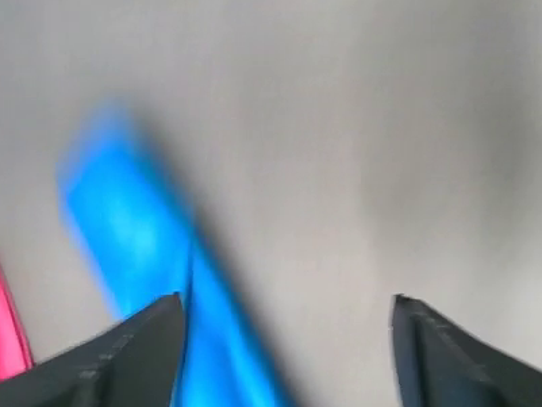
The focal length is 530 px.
Say how far point (392, 100) is from point (227, 70). Give it in mm. A rough figure will do.
Answer: ~89 millimetres.
Say how far point (510, 68) is from point (189, 195). Give it in mm. A rough figure will do.
Answer: ~177 millimetres.
Say how far point (181, 129) is from point (106, 45). Give it in mm. A rough figure will do.
Answer: ~72 millimetres.
What's the camera depth reading for point (227, 70) in mm? A rough figure will do.
Answer: ~275 millimetres.
